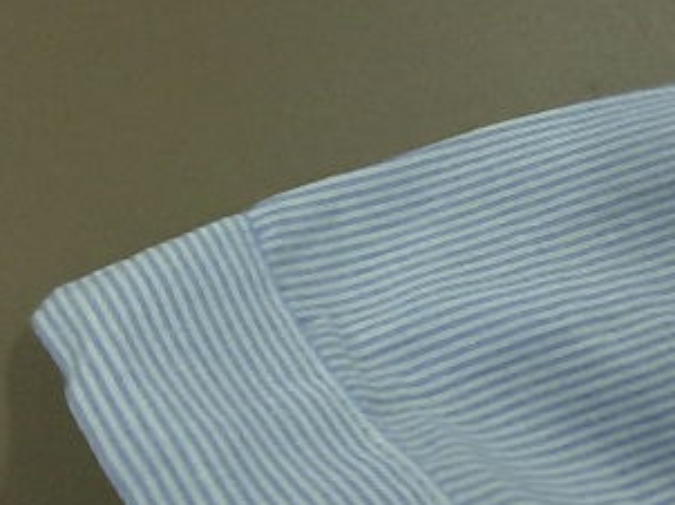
Next: the spot at pixel column 23, row 414 or the spot at pixel column 264, row 128, which is closer to the camera? The spot at pixel column 23, row 414.
Given the spot at pixel column 546, row 206 and the spot at pixel column 273, row 463, return the one farther from the camera. The spot at pixel column 546, row 206.
Is the gap between the camera and the spot at pixel column 260, row 398 smaller than 4.5 in? Return a boolean. False
How far is the spot at pixel column 472, row 5 from where the picture was taken (inches)? 9.1 in.
Camera distance of the spot at pixel column 575, row 421 (inches)? 7.5 in.
Can you measure the spot at pixel column 260, row 398 to the spot at pixel column 23, row 414 (inches)? 1.6 in.
Find the distance between the spot at pixel column 472, row 5 and the spot at pixel column 546, row 206. Give it in inches. 2.1 in.
